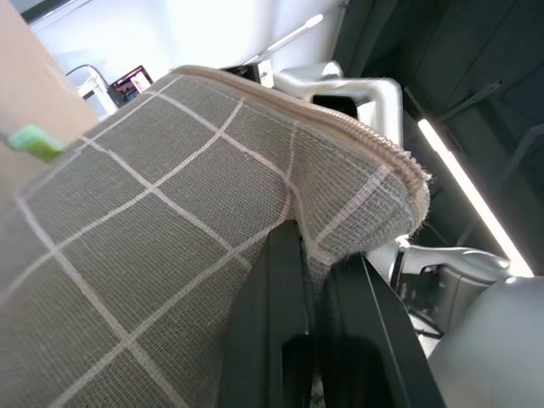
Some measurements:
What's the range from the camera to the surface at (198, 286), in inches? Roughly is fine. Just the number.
4
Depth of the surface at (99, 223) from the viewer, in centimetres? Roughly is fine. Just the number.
11
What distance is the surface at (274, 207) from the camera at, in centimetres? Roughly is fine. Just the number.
10
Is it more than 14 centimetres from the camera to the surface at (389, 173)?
no
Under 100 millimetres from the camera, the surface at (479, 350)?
no
